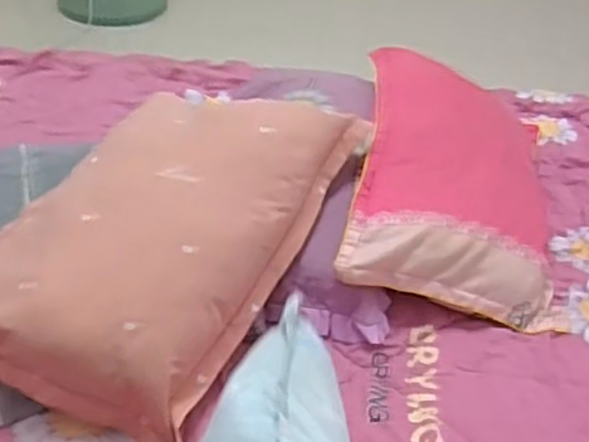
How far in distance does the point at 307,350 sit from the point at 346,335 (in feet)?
1.53

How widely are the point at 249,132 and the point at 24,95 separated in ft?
2.25

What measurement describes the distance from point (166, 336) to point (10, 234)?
0.982ft

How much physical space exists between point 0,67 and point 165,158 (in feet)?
2.52

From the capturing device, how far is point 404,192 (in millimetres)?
1229

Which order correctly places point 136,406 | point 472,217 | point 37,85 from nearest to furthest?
point 136,406
point 472,217
point 37,85

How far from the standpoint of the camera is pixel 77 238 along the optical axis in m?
1.02

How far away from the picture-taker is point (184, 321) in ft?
3.23

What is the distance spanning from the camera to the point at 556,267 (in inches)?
49.80

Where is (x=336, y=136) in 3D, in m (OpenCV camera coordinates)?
(0.073, -0.132, 1.236)

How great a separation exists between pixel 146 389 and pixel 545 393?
0.56 m

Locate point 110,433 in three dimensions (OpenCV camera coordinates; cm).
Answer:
(-24.3, 28.7, 101.4)

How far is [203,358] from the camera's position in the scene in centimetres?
103.3

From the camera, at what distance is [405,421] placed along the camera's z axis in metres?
1.03

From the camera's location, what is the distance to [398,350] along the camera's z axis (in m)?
1.14

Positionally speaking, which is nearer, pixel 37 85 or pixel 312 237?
pixel 312 237

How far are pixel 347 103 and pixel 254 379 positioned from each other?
3.108ft

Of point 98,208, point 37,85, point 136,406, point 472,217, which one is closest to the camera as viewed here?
point 136,406

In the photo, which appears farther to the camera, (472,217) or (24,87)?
(24,87)

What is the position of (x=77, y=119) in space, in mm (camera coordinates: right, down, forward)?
(-416, -191, 1572)

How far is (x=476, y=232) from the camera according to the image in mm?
1173

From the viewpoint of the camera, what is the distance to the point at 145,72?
1736 mm

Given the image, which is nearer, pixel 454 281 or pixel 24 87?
pixel 454 281
